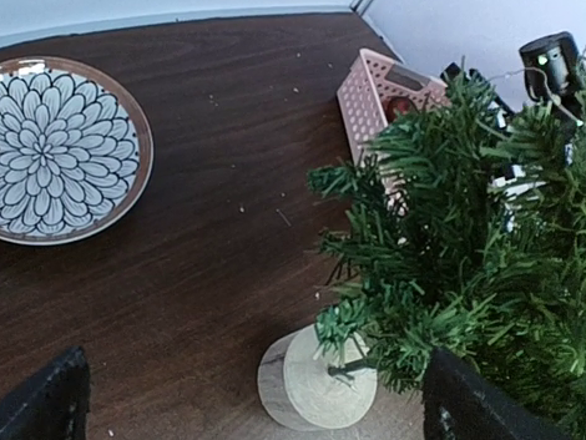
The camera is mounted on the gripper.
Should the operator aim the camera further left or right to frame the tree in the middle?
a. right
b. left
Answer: a
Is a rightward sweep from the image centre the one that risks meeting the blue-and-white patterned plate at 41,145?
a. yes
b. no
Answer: b
